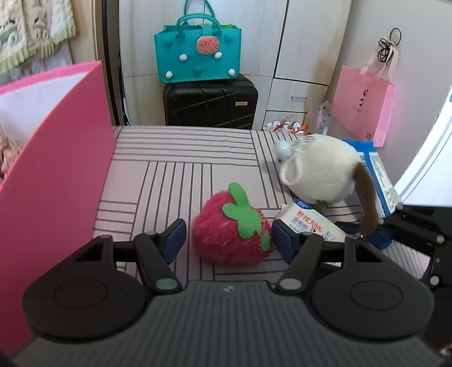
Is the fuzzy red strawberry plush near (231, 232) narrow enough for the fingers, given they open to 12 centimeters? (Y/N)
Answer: Y
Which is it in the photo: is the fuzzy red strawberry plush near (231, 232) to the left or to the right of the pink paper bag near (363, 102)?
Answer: left
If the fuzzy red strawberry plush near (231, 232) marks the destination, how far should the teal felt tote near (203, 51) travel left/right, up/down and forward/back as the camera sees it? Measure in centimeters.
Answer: 8.3 right, 44.4 down, 47.9 back
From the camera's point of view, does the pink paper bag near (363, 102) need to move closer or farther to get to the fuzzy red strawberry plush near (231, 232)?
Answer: closer
